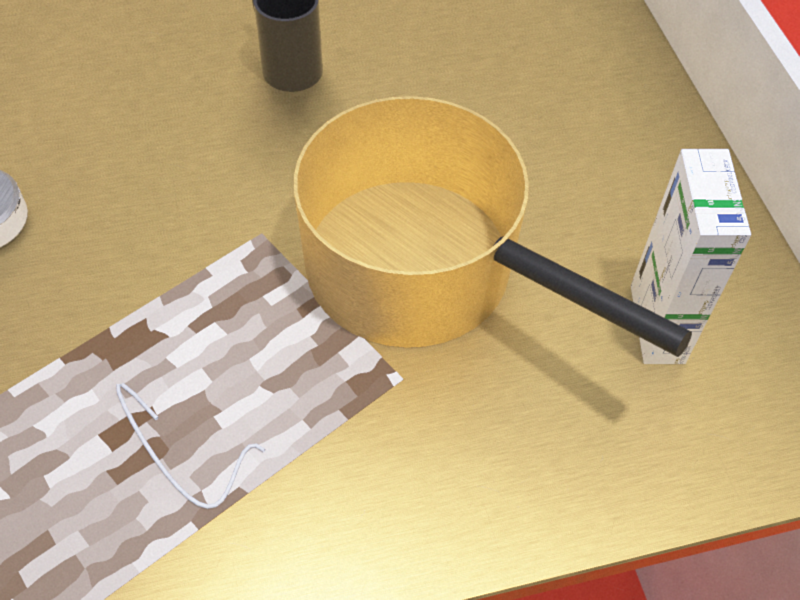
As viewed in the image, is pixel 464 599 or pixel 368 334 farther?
pixel 368 334

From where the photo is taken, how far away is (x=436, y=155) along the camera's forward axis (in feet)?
3.09

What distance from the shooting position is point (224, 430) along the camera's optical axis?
82.3cm

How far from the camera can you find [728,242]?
0.72 meters

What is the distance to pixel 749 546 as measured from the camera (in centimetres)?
115.3

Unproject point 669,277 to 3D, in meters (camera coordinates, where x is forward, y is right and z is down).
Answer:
(0.793, 0.218, -0.018)

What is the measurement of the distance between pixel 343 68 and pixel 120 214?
297 millimetres

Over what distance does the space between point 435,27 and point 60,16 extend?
42.7 cm

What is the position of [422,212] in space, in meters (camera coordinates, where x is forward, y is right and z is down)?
(0.956, 0.022, -0.085)

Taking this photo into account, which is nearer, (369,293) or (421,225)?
(369,293)

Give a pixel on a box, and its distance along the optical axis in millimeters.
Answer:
(691, 246), 737 millimeters

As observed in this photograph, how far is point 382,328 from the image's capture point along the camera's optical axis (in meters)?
0.85

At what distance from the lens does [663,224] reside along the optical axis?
2.658 ft

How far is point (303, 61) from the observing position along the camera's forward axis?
3.357 feet

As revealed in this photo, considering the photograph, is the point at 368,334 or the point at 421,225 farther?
the point at 421,225

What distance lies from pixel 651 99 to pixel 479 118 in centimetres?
27.5

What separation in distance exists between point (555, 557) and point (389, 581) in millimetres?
132

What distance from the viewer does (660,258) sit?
2.685 ft
